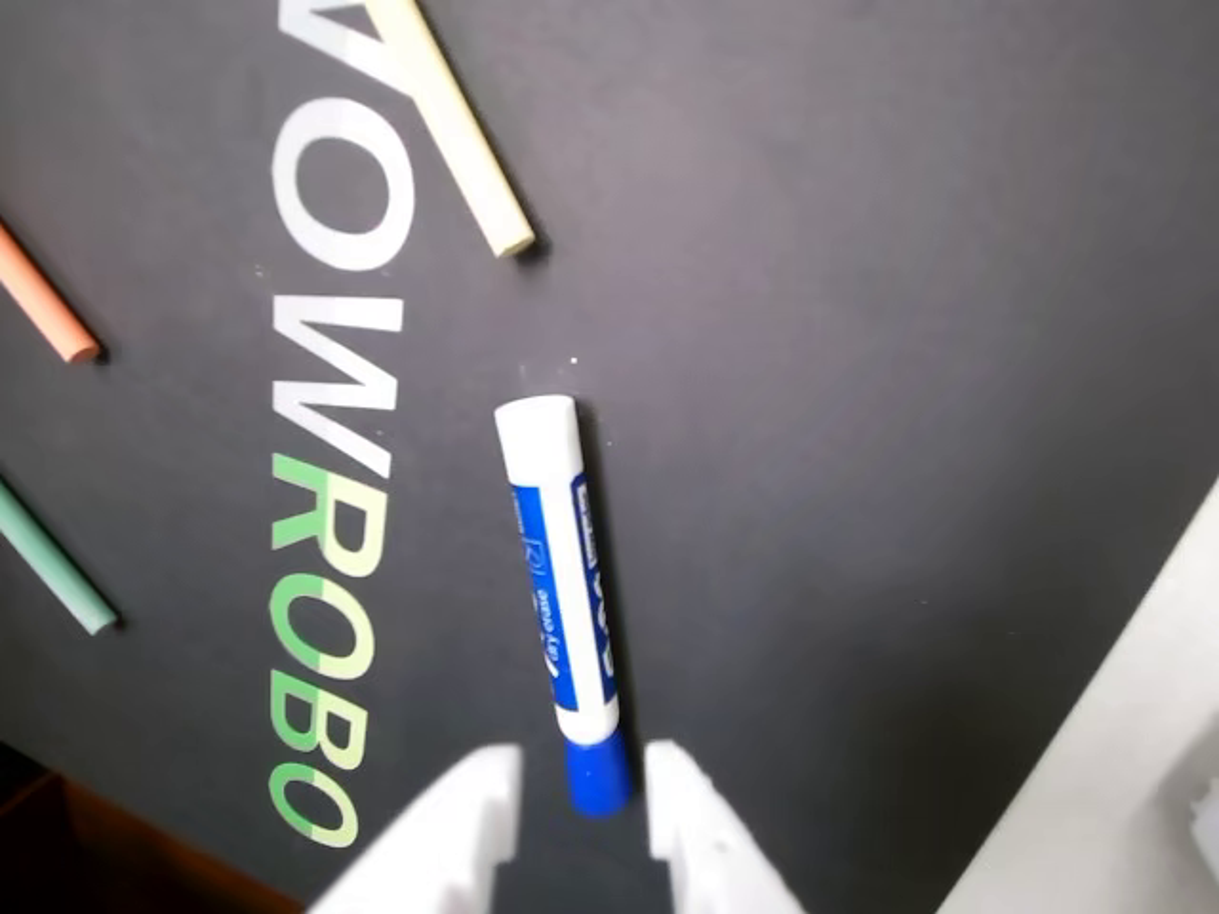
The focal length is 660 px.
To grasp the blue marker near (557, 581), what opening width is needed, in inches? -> 0.6 inches.
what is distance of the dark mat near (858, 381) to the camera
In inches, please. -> 5.5 inches.
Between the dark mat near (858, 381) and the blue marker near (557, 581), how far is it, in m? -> 0.081 metres.
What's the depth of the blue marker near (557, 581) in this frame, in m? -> 0.157 metres.
